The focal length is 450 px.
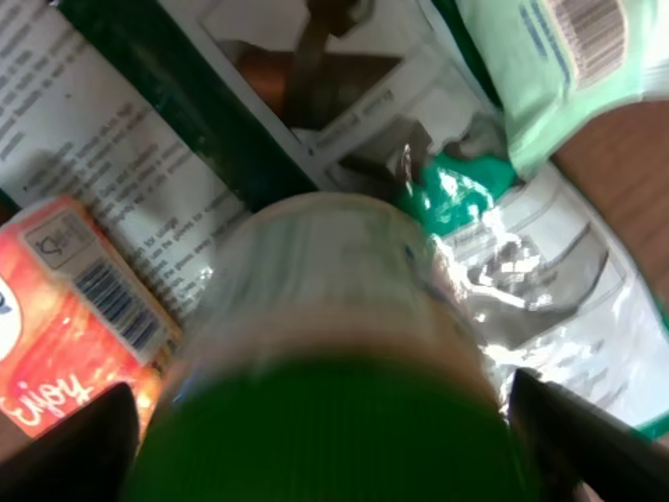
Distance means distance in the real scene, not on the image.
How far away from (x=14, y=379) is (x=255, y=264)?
81 millimetres

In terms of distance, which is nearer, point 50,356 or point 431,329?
point 431,329

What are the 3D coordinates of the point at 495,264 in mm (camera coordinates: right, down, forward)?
(48, 4, 138)

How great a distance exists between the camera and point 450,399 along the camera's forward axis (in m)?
0.063

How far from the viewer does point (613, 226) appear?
0.158 metres

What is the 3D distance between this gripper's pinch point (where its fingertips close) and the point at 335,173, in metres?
0.062

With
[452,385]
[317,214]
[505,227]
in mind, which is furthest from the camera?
[505,227]

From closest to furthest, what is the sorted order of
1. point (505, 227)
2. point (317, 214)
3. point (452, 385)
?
point (452, 385)
point (317, 214)
point (505, 227)

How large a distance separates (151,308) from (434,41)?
0.339 ft

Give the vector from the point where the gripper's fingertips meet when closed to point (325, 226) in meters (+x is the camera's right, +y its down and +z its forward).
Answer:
(0.003, -0.040, 0.003)

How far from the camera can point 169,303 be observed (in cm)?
13.8

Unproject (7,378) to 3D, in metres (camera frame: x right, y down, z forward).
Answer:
(-0.086, 0.034, 0.115)

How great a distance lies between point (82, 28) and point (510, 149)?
0.371 ft

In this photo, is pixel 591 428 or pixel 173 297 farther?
pixel 173 297

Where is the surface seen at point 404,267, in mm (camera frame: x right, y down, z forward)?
(14, 3, 90)

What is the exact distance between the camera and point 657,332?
6.18 inches

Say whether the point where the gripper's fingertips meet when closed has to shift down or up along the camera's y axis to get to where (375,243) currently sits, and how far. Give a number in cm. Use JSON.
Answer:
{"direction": "up", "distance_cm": 3.6}

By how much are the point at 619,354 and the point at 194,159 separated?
0.151m

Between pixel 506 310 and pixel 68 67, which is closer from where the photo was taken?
pixel 68 67

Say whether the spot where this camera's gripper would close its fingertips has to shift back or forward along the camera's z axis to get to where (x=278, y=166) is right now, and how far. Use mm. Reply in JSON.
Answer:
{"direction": "forward", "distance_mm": 27}

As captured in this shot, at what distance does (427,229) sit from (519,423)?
54mm

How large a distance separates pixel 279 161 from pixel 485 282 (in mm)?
72

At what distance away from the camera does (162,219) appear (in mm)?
127

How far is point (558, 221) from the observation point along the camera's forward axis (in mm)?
134

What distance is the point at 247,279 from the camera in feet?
0.273

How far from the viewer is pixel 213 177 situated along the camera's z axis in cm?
12.3

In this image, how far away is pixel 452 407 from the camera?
0.062 metres
